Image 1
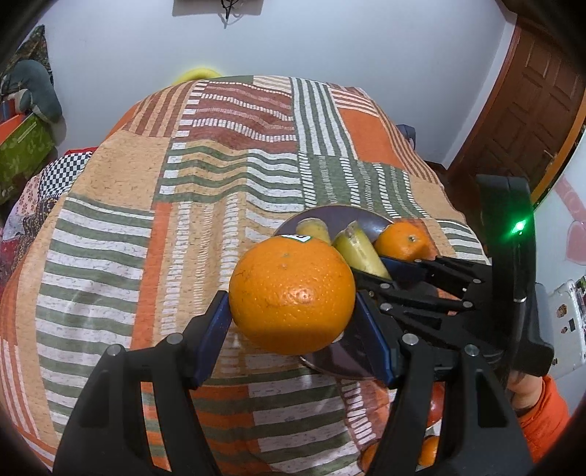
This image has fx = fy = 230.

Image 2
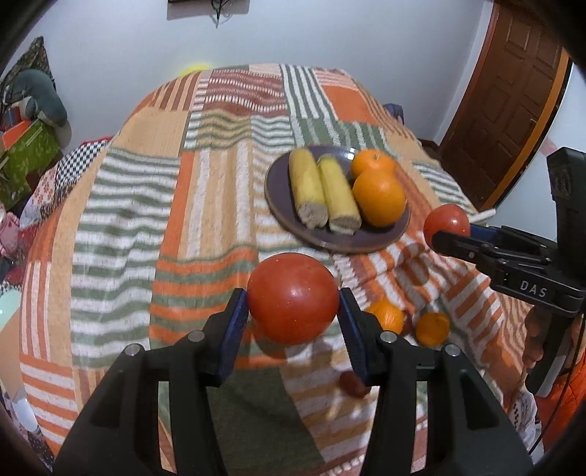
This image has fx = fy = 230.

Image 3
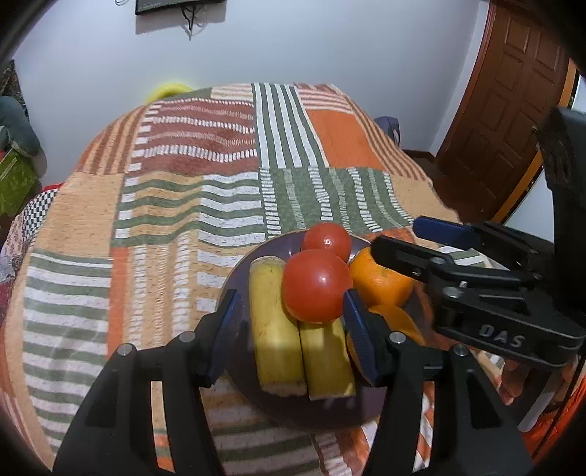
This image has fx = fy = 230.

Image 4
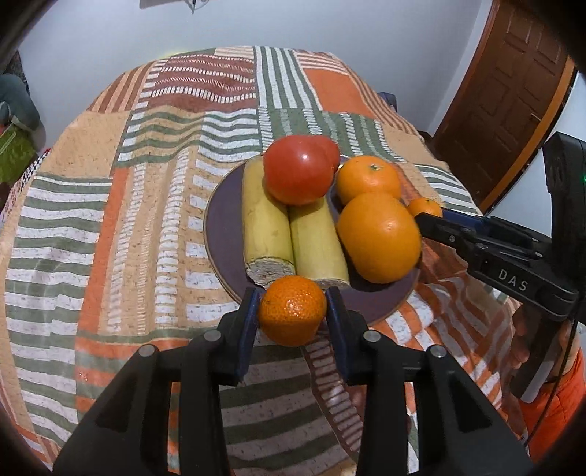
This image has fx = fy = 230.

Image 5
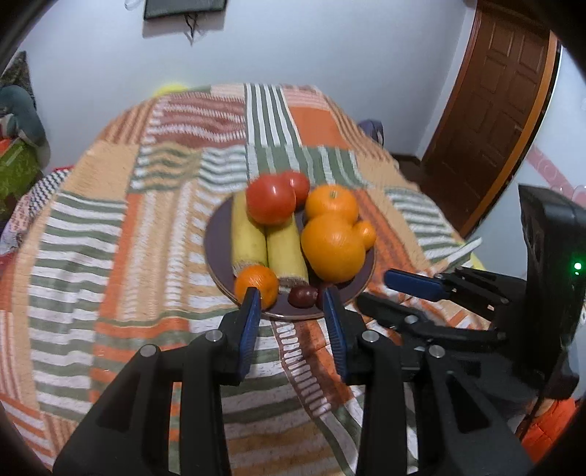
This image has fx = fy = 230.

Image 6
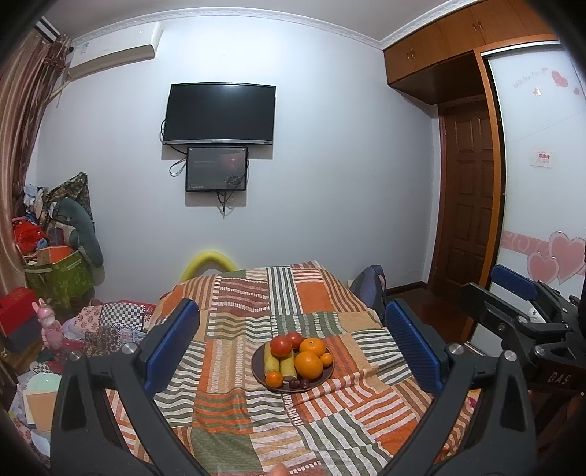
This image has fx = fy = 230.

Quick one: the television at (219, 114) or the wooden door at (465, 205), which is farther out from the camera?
the wooden door
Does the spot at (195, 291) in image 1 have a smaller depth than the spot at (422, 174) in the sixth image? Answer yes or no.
yes
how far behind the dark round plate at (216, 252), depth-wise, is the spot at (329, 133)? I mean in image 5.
around 9.3 in
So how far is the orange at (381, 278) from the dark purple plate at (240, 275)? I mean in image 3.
around 4.9 in
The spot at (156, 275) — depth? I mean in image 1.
around 7.6 in
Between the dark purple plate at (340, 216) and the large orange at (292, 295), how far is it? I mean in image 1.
around 7.3 in
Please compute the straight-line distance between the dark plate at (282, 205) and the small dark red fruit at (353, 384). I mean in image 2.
around 7.7 in
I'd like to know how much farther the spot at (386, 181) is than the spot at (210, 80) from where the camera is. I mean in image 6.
around 23.1 in
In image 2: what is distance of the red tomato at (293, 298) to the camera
around 3.8 in
